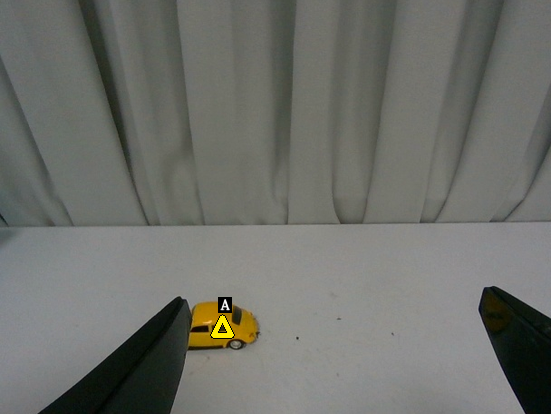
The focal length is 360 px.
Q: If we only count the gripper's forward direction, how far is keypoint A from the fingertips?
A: 181 mm.
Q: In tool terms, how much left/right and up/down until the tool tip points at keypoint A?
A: Left 76 mm, then down 203 mm.
